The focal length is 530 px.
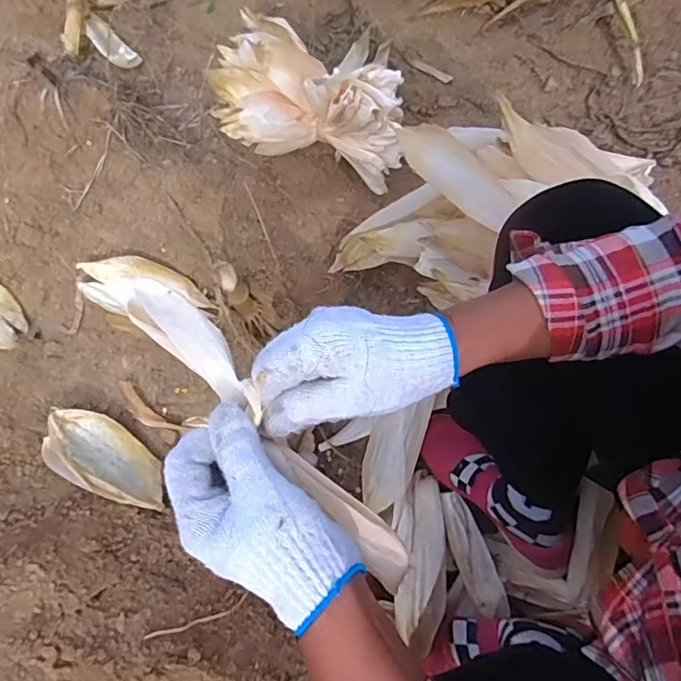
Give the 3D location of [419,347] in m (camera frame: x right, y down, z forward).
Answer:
(0.048, 0.005, 0.326)

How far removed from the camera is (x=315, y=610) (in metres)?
0.276

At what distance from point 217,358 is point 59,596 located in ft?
1.613

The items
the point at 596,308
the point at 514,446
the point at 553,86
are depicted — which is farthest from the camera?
the point at 553,86

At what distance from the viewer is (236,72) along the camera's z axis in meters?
0.720

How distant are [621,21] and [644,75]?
106mm

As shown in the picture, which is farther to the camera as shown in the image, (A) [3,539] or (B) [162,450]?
(B) [162,450]

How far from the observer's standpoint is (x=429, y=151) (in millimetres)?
647

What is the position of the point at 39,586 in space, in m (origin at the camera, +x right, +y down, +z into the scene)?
(-0.378, 0.309, 0.665)

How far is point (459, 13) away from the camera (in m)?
1.033

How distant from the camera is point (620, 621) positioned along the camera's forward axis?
385 mm

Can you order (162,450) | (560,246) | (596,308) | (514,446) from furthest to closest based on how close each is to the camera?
(162,450) → (514,446) → (560,246) → (596,308)

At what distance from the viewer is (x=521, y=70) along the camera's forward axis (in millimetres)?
1010

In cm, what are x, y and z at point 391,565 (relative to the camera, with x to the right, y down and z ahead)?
(3.3, 14.5, 34.1)

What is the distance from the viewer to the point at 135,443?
2.652 feet

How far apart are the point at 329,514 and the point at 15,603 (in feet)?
1.811

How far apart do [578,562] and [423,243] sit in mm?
446

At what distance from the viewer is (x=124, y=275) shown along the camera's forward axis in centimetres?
84.4

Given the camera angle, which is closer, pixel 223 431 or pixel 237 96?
pixel 223 431

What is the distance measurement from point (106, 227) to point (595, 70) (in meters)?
0.934

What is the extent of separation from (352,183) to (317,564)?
2.160 ft

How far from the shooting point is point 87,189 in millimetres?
887

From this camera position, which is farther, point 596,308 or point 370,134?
point 370,134
